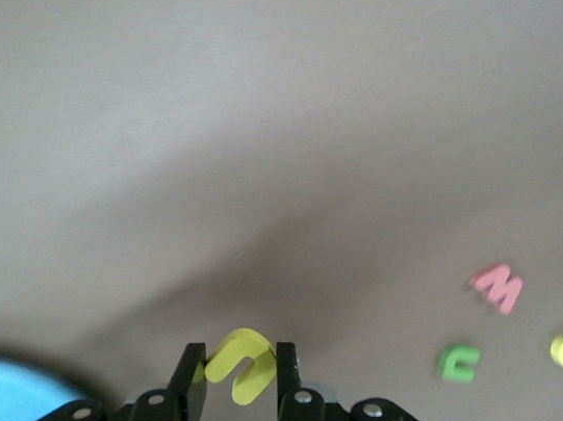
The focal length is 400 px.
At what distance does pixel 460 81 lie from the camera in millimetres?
252

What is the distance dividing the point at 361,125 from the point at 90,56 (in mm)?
157

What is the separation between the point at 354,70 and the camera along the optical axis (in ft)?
0.784

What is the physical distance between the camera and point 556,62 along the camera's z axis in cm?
26.3

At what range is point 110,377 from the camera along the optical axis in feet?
0.787

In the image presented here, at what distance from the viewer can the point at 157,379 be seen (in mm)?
246

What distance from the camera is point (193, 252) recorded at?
0.238 m

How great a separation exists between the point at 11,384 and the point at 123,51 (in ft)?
0.643

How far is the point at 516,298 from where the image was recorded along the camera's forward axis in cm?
28.6

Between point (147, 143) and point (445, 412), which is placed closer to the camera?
point (147, 143)

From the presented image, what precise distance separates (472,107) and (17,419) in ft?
1.096

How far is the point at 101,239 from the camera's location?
0.744 feet

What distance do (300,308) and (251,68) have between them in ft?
0.487

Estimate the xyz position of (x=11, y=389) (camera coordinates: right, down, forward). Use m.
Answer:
(-0.154, 0.102, 0.221)

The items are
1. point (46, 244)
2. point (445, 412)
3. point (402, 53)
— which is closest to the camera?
point (46, 244)

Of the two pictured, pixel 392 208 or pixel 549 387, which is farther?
pixel 549 387

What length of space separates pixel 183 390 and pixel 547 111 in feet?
0.906

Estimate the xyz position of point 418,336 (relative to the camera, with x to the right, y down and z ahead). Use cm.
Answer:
(9.3, 8.6, 27.6)

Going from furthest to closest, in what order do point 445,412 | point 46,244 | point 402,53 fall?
point 445,412, point 402,53, point 46,244

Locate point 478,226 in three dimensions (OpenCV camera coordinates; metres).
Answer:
(0.130, 0.010, 0.271)

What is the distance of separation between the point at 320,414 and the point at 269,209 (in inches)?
5.72

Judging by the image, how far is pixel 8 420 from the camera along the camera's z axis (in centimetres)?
22.6
